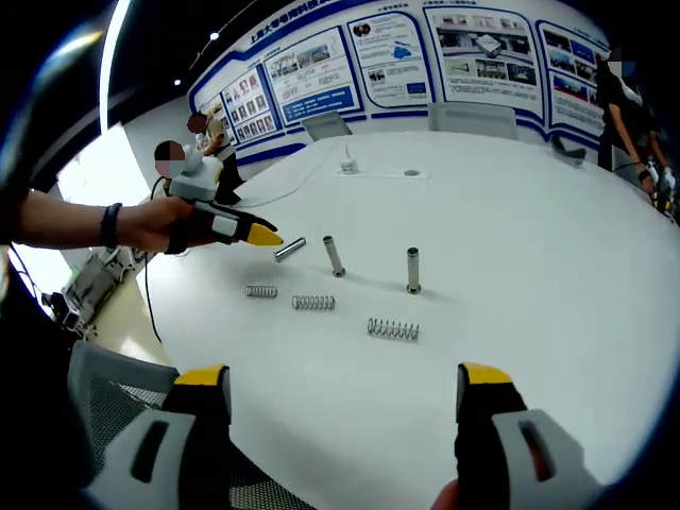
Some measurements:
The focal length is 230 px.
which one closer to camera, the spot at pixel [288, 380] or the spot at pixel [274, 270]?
the spot at pixel [288, 380]
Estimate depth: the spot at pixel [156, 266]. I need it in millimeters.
approx. 501 mm
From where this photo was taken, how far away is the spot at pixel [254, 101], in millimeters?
approx. 2383 mm
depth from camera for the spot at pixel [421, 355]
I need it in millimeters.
approx. 187 mm
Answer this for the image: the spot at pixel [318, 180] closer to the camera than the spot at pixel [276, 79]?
yes
